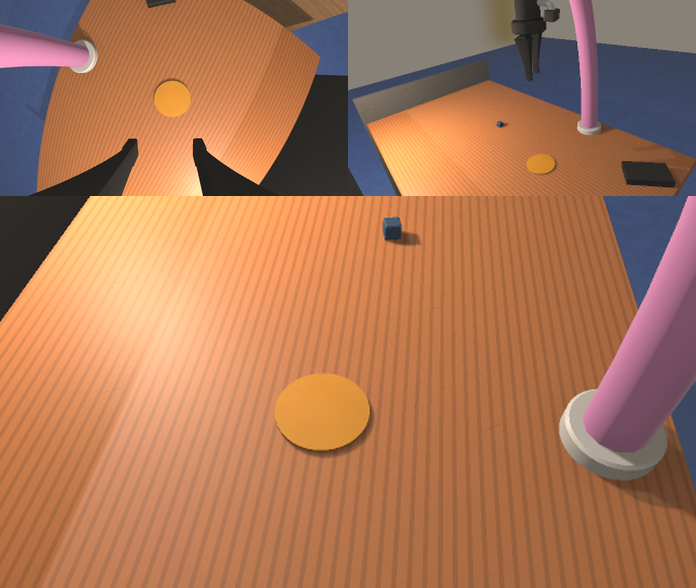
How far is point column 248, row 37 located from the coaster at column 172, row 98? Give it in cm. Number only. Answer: 25.9
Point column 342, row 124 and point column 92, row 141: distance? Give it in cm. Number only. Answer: 76.7
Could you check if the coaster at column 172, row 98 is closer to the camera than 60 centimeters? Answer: Yep.
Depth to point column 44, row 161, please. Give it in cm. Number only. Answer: 47.6
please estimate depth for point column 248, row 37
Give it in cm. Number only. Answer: 42.0
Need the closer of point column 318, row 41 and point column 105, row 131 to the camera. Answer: point column 105, row 131
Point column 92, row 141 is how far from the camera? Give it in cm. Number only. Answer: 46.1
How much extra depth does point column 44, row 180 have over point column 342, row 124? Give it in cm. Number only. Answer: 11.6
